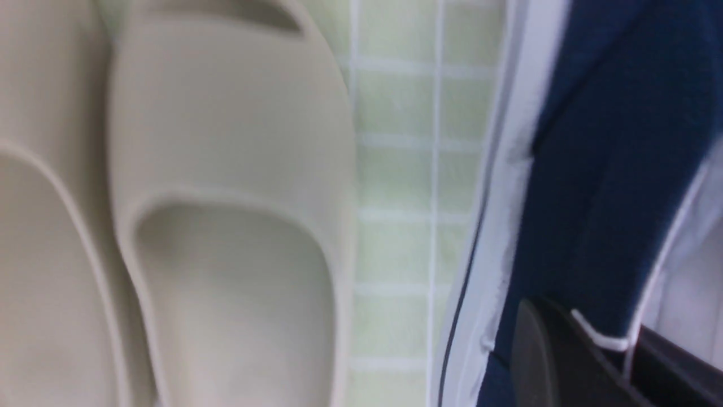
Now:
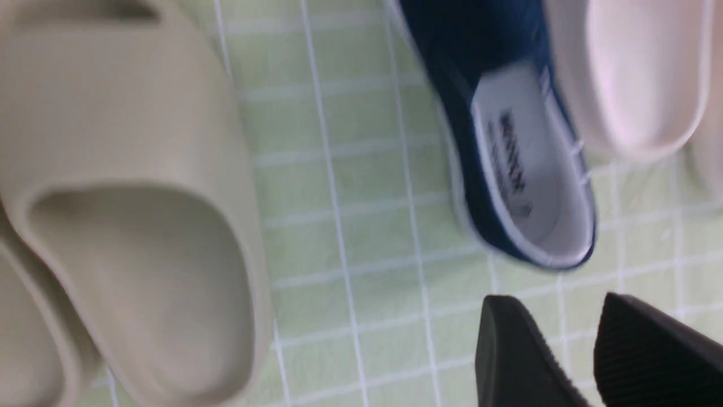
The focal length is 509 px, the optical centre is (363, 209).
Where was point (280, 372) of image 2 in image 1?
out of view
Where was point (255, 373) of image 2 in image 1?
out of view
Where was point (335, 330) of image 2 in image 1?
out of view
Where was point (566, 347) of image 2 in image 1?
out of view
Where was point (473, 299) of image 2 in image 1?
out of view
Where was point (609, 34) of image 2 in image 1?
out of view
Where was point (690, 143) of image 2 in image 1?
out of view
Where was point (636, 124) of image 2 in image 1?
out of view
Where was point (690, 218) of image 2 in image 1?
out of view
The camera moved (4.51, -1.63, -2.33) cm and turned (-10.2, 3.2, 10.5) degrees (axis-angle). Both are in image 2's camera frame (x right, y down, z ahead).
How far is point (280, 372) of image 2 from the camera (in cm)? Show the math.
In image 1: out of view, so can't triangulate
Depth ~ 31.4 cm
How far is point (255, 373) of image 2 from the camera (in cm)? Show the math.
In image 1: out of view, so can't triangulate
Depth ~ 27.9 cm
